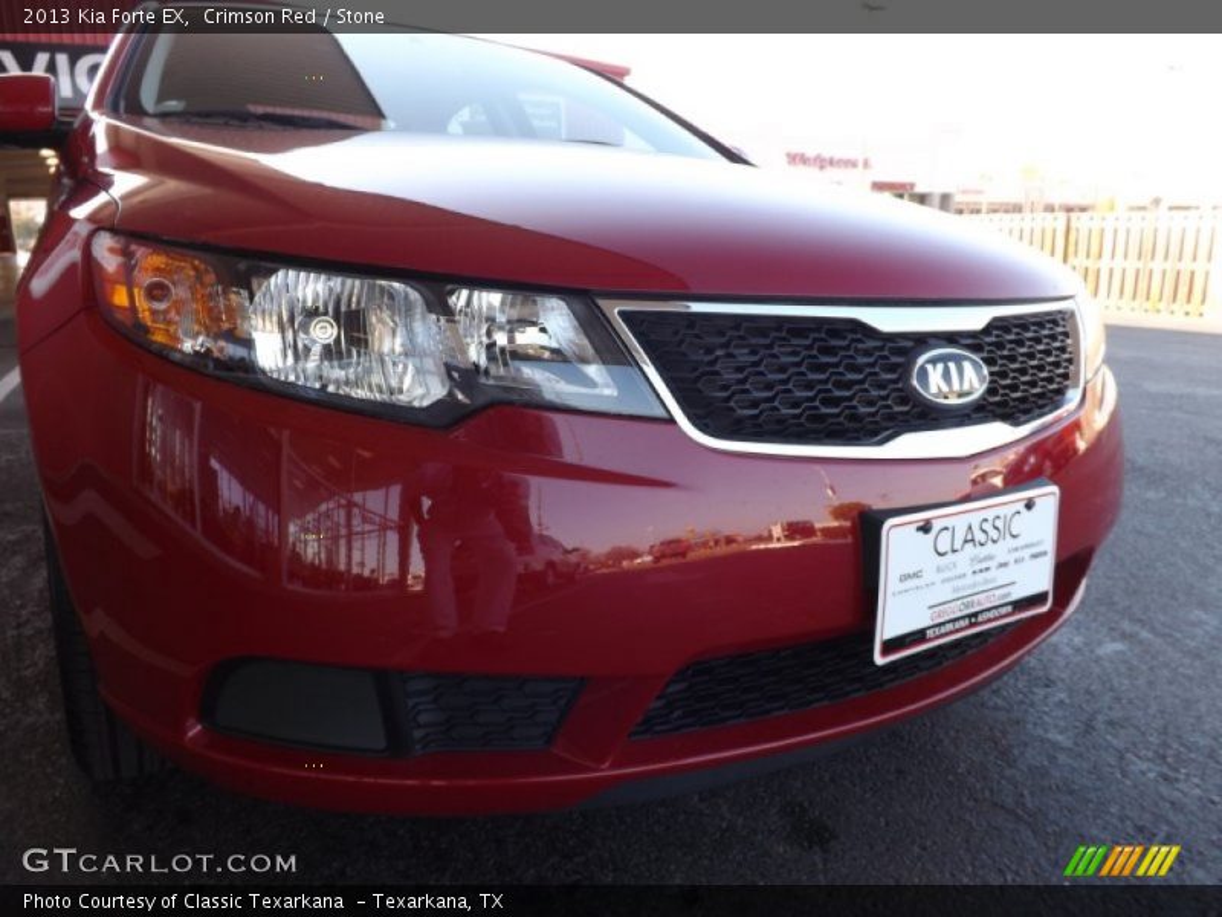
From the camera's point of view, which is nearer: the chrome trim strip seen at [882, 323] or the car windshield seen at [394, 90]?
=> chrome trim strip
How far from the headlight lens seen at [367, 333] is the chrome trim strip seen at [882, 323]? I need it in m. No need to be exact.
=> 0.6
What depth would a depth sensor at the camera report for the front bumper seen at [466, 570]? I need it in m. No need to be exact.
=> 1.4
